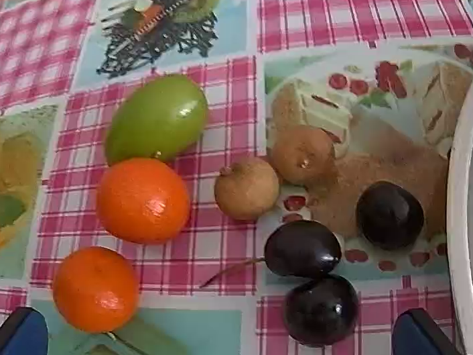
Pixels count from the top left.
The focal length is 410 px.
**If a pan meant to centre the green fruit at pixel 161,119 went the wrong way, which edge of the view would the green fruit at pixel 161,119 drift toward, right or left?
(A) right
(B) left**
(B) left

**Looking from the bottom of the picture upward, is the green fruit at pixel 161,119 seen earlier than the dark plum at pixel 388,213?
(A) yes
(B) no**
(B) no

**If I exchange the positions of the green fruit at pixel 161,119 and the dark plum, which way does the dark plum travel in this photo, right or left?
(A) left
(B) right**
(A) left

**Which is horizontally closer to the right edge of the image, the orange at pixel 143,200 or the dark plum?
(A) the orange
(B) the dark plum**
(B) the dark plum

**To drag a selection box from the center of the green fruit at pixel 161,119 to the center of the dark plum in top-origin pixel coordinates, would the y displacement be negative or positive?
(A) negative
(B) positive**
(B) positive

